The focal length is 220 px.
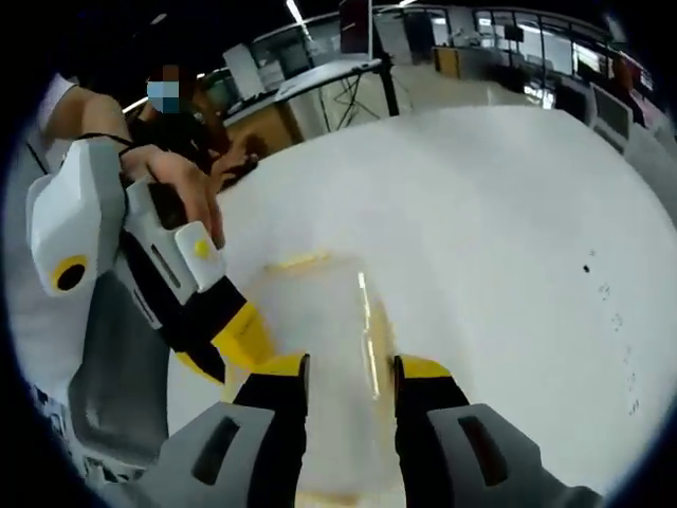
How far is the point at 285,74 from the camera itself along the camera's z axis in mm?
3594

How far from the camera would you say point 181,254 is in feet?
0.259

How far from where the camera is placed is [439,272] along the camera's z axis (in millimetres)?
210

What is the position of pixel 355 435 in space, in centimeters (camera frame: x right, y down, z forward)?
(0.7, 14.9, 14.4)

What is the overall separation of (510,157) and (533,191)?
9.4 cm

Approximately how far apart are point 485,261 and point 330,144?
15.41 inches

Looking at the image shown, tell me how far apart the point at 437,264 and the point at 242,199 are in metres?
0.384

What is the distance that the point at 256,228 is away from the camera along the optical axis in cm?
33.6

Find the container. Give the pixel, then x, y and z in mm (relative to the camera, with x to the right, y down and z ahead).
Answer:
(329, 318), at (-18, 60, 215)

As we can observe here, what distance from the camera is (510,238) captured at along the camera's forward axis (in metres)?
0.206

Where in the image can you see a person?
(120,133)

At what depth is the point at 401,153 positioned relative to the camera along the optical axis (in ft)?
1.151

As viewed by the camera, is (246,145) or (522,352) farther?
(246,145)

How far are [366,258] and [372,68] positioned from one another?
1.514 ft

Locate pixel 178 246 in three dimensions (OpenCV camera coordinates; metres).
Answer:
(-0.074, -0.005, 0.078)

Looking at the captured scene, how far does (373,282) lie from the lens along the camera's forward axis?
22.5 cm

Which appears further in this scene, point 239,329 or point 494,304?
point 494,304

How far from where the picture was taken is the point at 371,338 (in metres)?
0.192

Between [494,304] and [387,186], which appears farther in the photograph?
[387,186]
